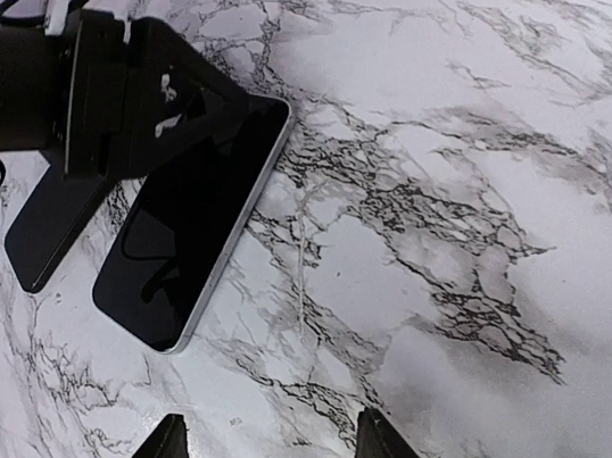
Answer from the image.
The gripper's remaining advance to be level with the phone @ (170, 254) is 11.6 centimetres.
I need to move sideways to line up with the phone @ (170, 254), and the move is 5.2 centimetres left.
